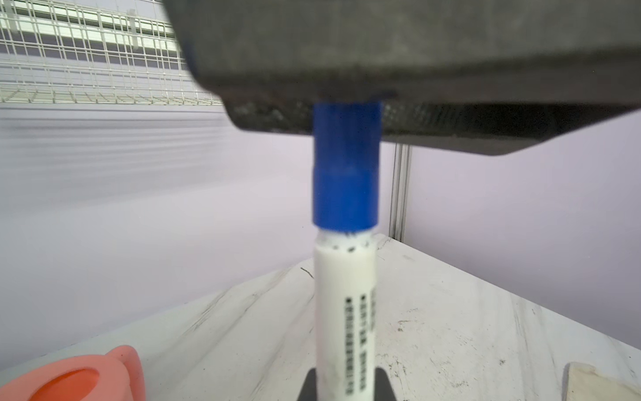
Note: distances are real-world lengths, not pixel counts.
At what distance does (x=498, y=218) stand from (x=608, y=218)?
7.05 inches

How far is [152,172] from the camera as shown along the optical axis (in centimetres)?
45.8

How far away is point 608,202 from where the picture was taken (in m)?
0.451

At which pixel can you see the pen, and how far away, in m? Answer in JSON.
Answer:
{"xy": [344, 305], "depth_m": 0.057}

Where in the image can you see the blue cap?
[345, 172]

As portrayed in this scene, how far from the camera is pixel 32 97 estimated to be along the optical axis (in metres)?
0.371

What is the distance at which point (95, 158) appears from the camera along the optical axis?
41.8 cm

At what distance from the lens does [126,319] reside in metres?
0.472

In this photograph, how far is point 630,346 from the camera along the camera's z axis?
0.404 meters

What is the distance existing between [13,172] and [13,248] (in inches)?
3.33

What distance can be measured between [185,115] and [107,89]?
0.091 metres

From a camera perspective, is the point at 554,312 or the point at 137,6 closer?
the point at 137,6

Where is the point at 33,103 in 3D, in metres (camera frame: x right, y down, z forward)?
(-0.321, -0.101, 0.376)

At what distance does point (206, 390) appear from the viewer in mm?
360

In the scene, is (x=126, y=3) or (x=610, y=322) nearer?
(x=126, y=3)

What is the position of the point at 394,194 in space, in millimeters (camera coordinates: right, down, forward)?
(200, -14, 789)

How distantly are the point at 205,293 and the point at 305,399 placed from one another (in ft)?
1.712

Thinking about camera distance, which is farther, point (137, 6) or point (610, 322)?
point (610, 322)

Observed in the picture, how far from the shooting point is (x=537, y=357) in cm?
38.8
